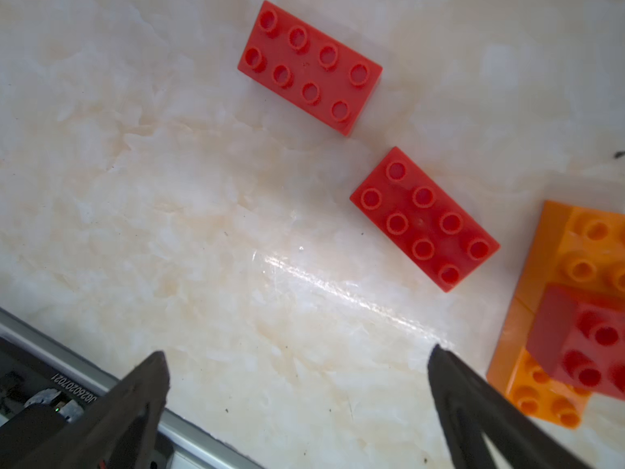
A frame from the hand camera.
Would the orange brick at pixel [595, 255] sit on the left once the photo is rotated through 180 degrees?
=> yes
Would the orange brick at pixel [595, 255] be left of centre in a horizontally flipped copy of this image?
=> yes
